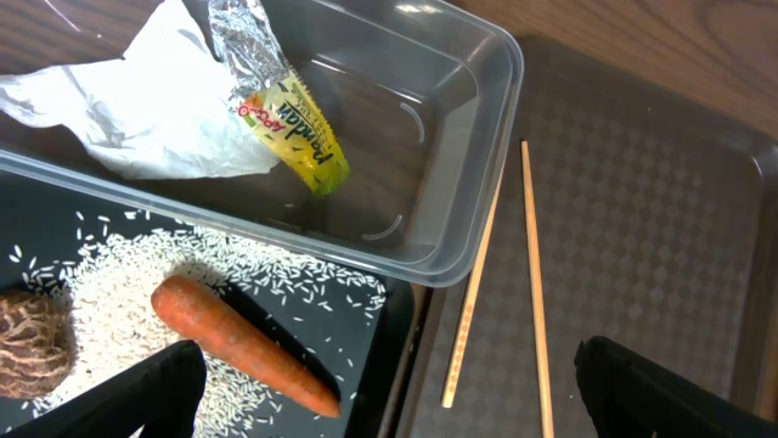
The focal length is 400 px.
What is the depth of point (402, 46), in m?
0.225
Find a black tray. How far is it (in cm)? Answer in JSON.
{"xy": [364, 353], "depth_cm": 26.8}
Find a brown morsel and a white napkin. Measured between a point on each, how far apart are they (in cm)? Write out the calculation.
Brown morsel: at (29, 347), depth ≈ 20.5 cm
White napkin: at (134, 99), depth ≈ 23.1 cm
Offset in the image plane ≈ 14.3 cm
Depth offset = 23.1 − 20.5 = 2.6 cm
Distance = √(offset in the image plane² + depth offset²) = √(14.3² + 2.6²) = 14.5 cm
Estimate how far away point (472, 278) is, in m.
0.285
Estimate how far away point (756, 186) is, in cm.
35.1
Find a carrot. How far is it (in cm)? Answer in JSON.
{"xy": [243, 364], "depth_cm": 23.0}
